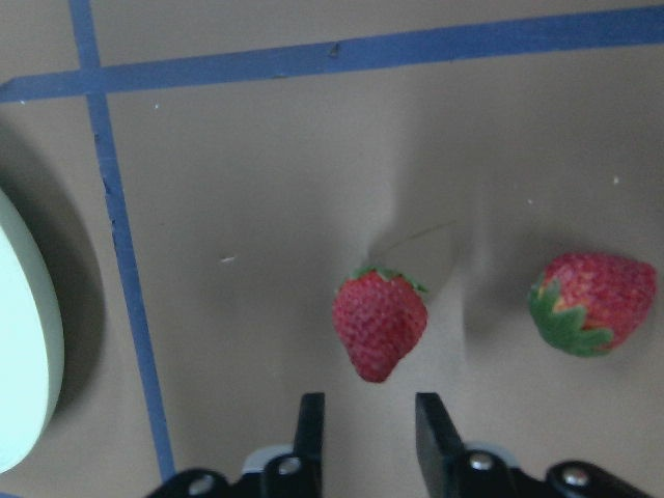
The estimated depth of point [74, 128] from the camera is 19.5 cm.
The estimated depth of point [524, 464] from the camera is 18.1 cm.
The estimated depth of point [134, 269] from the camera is 20.7 cm.
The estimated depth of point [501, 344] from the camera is 17.0 cm.
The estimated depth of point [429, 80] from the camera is 15.2 cm.
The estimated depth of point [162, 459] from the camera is 23.6 cm.
